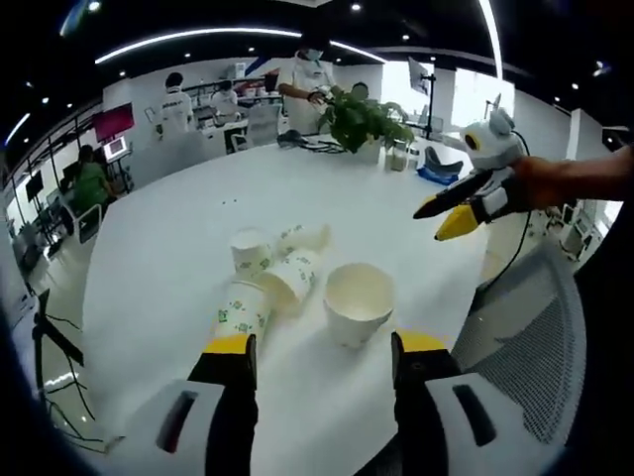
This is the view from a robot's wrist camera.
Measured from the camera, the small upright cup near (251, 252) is 26.8 cm away.
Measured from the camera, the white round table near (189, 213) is 50.4 cm away.
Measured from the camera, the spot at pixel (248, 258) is 27.2 cm away.
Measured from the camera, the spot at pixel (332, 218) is 48.3 cm away.
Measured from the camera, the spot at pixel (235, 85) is 368.1 cm away.
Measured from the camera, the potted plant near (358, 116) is 67.7 cm away.
